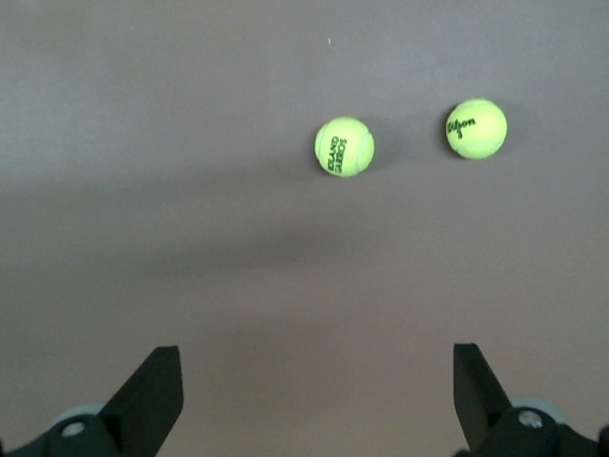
Operator: Width of the tennis ball near <343, 146> please. Tell me briefly.
Robot: Close to 6.6 centimeters.
Operator: how far away is the tennis ball near <343, 146> from the camera in this shot
Tell me briefly.
Robot: Maybe 50.6 centimeters.
